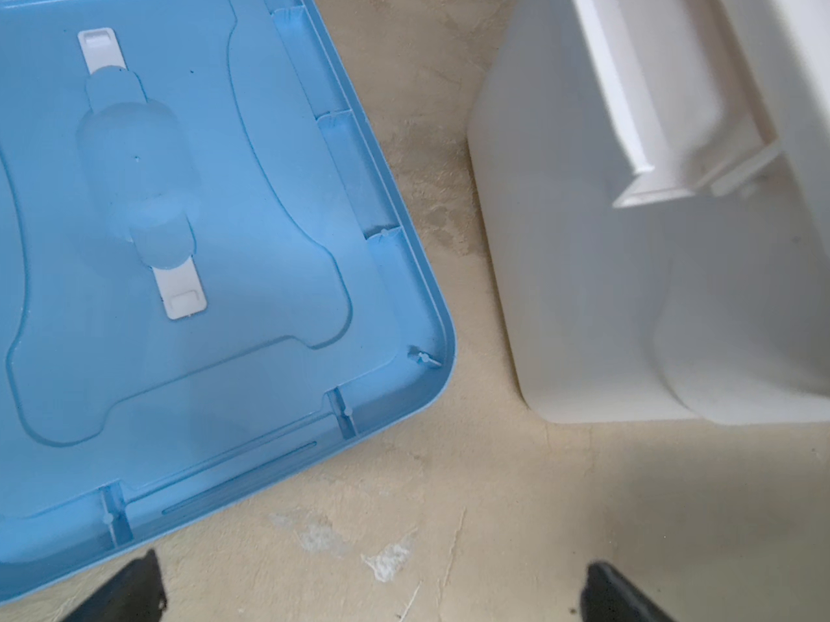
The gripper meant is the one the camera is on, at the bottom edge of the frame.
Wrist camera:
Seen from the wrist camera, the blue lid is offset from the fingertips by 10.7 centimeters left.
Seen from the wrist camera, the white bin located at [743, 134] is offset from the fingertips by 8.2 centimeters right.
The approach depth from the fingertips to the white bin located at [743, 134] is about 4.0 centimeters.
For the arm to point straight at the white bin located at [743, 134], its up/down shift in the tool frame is 8.2 centimeters up.
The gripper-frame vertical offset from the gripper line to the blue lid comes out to 0.9 centimeters up.
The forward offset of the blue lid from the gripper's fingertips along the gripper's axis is 13.6 centimeters.
